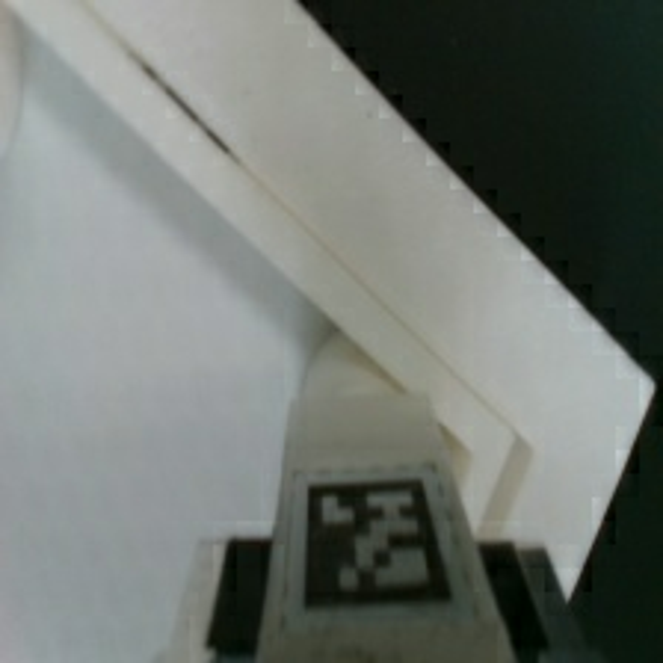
From the viewpoint, point <161, 253> is farther than point <196, 60> by approximately 3.2 cm.
The distance between the camera and point <146, 247> comes out to 12.4 cm.
Point <469, 173> has a depth from the camera of 12.2 cm.
The depth of point <557, 113> is 12.0 cm.
Taking depth into account, point <457, 122> and point <196, 60> are 6.5 cm apart.
